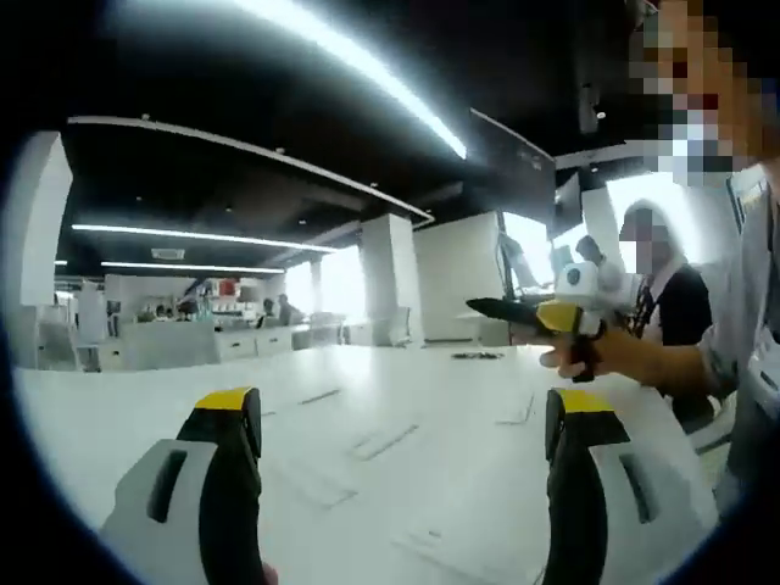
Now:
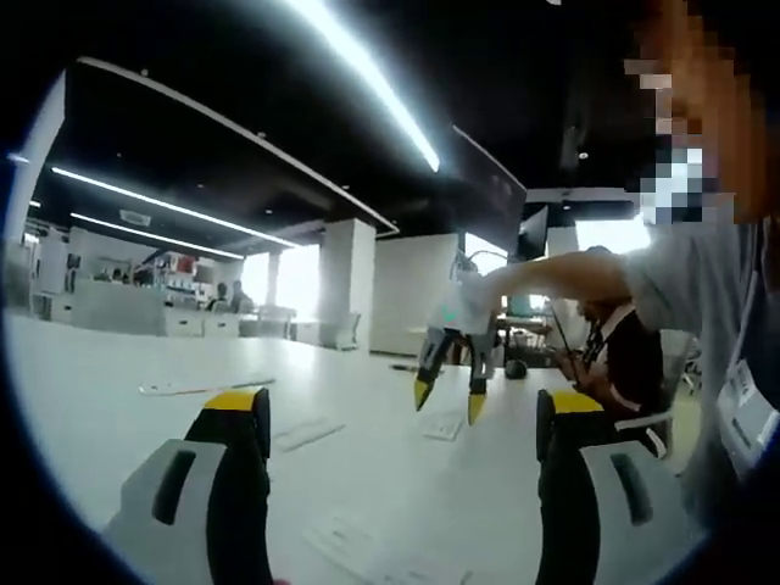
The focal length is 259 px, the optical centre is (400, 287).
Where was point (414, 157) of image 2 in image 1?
[438, 146]
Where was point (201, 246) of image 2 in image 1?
[240, 268]
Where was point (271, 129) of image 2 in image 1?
[288, 144]
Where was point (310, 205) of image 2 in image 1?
[341, 208]
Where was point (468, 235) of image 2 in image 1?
[505, 212]
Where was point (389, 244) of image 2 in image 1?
[427, 233]
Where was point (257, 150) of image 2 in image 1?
[278, 166]
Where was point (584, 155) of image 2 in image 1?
[602, 114]
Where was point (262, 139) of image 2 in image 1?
[281, 154]
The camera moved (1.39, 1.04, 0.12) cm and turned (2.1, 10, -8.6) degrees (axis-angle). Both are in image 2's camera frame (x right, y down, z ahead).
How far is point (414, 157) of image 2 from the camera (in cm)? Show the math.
In image 1: (438, 146)
Lens distortion: too large to triangulate
Estimated depth ≈ 312.1 cm
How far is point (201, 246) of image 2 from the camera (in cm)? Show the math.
In image 1: (240, 268)
Lens distortion: too large to triangulate
Estimated depth ≈ 473.4 cm
